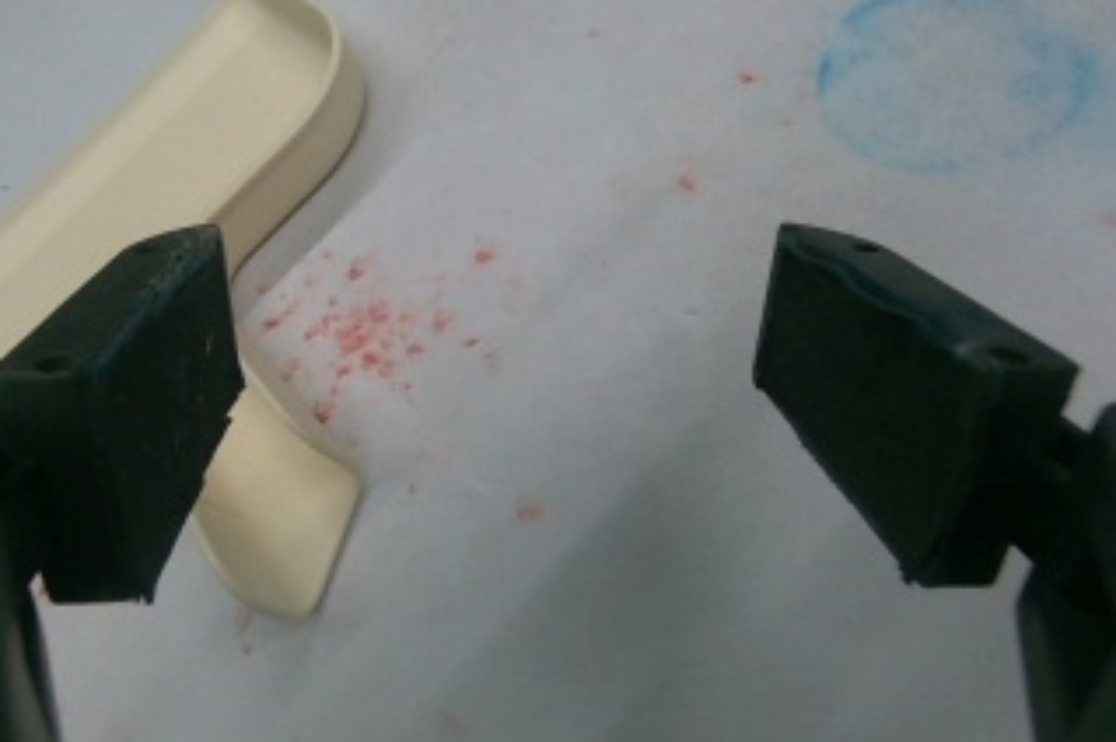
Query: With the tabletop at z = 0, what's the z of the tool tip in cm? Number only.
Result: 4.7
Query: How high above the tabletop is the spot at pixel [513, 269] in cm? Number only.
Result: 0.0
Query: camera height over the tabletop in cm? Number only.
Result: 13.5
